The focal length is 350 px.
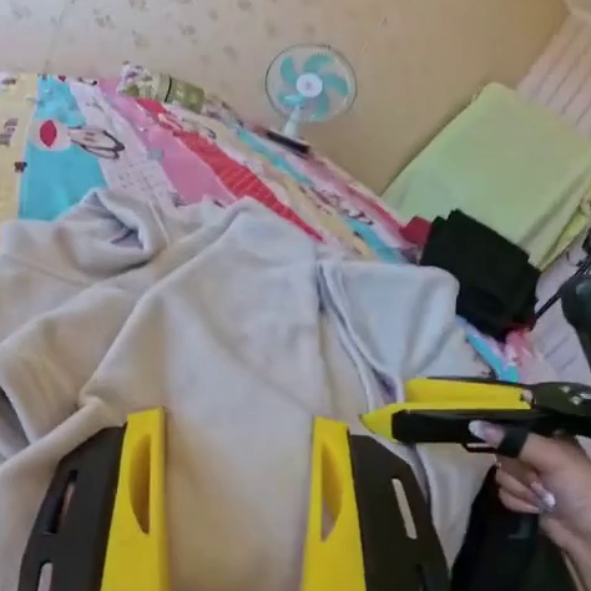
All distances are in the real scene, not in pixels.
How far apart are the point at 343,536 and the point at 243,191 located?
0.67 m

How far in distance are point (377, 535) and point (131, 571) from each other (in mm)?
60

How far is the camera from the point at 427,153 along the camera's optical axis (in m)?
2.46

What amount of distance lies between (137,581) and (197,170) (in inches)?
27.84

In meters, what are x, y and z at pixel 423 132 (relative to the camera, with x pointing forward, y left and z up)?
(2.405, -0.898, 1.193)

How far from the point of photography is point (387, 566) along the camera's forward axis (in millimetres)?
63

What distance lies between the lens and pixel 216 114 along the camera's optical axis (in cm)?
141.2

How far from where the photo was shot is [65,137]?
1.720 feet

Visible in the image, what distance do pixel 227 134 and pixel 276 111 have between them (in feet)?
1.73

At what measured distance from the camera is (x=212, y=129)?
1.19 m

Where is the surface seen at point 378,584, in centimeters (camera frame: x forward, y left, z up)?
(5.7, -2.1, -5.9)

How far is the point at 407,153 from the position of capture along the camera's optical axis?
98.15 inches

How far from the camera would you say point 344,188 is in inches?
52.45

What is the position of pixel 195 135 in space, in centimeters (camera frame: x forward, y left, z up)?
(97.1, 26.0, 47.2)

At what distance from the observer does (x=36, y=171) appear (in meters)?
0.38

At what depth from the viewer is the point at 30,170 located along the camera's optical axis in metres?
0.37

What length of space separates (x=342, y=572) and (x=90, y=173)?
53.3 cm

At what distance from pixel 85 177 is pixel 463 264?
2.457ft
